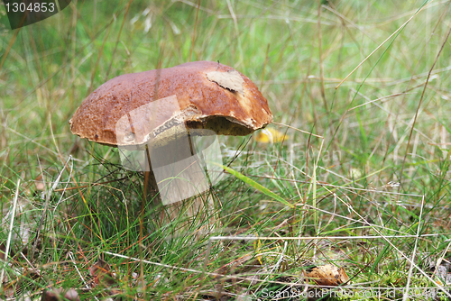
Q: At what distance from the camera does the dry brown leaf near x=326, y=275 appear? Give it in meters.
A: The depth is 0.228 meters.
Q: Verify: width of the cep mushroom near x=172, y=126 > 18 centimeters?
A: No.
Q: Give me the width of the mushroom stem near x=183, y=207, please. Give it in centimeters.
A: It measures about 4.8 centimeters.
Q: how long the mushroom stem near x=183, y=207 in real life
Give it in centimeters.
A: It comes to about 7.6 centimeters.
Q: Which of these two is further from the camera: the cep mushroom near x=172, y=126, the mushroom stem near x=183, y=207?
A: The mushroom stem, I'd say.
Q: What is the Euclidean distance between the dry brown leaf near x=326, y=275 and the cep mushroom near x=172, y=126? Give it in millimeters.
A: About 132 millimeters apart.
